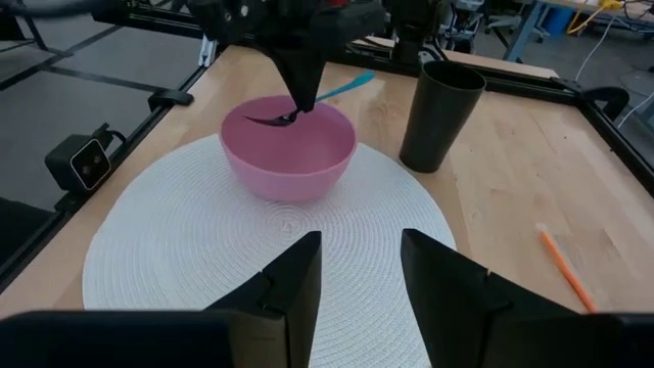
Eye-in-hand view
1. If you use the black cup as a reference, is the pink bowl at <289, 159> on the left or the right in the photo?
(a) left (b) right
(a)
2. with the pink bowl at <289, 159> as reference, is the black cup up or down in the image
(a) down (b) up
(b)
